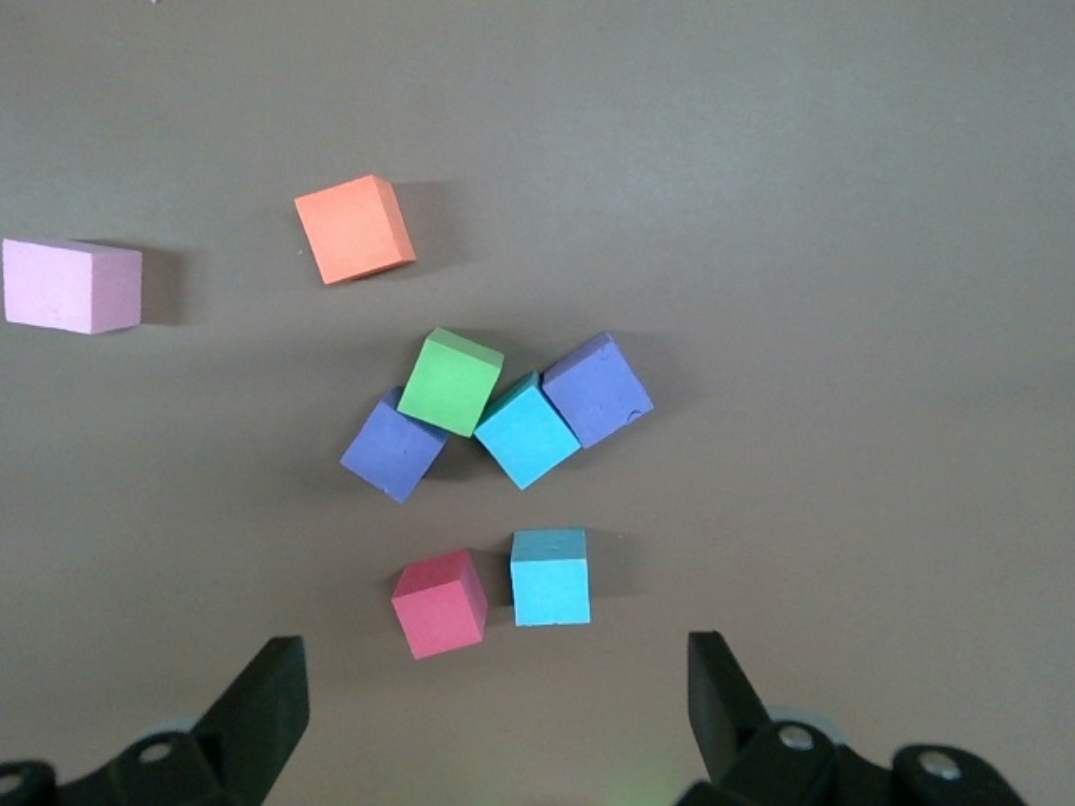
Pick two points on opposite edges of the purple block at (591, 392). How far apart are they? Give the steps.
Actual size ≈ 6.2 cm
Edge pixels: (559, 413), (630, 368)
Apparent size = sqrt((630 - 559)^2 + (413 - 368)^2) = 84 px
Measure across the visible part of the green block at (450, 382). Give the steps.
Actual size ≈ 5.8 cm
Edge pixels: (415, 367), (488, 398)
Apparent size = sqrt((488 - 415)^2 + (398 - 367)^2) = 79 px
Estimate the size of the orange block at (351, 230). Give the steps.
Actual size ≈ 6.7 cm
Edge pixels: (312, 243), (401, 214)
Apparent size = sqrt((401 - 312)^2 + (243 - 214)^2) = 94 px
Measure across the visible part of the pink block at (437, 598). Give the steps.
Actual size ≈ 7.8 cm
Edge pixels: (427, 559), (452, 648)
Apparent size = sqrt((452 - 427)^2 + (648 - 559)^2) = 92 px
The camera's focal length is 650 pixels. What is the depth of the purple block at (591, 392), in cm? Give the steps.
Distance = focal length * actual size / apparent size = 650 * 6.2 / 84 = 48.0 cm
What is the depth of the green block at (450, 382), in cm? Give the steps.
Distance = focal length * actual size / apparent size = 650 * 5.8 / 79 = 47.7 cm
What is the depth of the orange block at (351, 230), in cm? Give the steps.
Distance = focal length * actual size / apparent size = 650 * 6.7 / 94 = 46.3 cm
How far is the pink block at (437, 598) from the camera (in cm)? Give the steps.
Distance = focal length * actual size / apparent size = 650 * 7.8 / 92 = 55.1 cm
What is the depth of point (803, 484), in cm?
55.9
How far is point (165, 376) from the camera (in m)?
0.543
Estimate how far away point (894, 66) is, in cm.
47.7
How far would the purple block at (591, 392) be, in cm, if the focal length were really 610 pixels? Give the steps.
Distance = focal length * actual size / apparent size = 610 * 6.2 / 84 = 45.0 cm
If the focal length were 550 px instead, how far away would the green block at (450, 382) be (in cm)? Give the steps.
Distance = focal length * actual size / apparent size = 550 * 5.8 / 79 = 40.4 cm
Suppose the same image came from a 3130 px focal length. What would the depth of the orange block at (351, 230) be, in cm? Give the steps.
Distance = focal length * actual size / apparent size = 3130 * 6.7 / 94 = 223.1 cm
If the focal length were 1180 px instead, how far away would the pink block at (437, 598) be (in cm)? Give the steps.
Distance = focal length * actual size / apparent size = 1180 * 7.8 / 92 = 100.0 cm
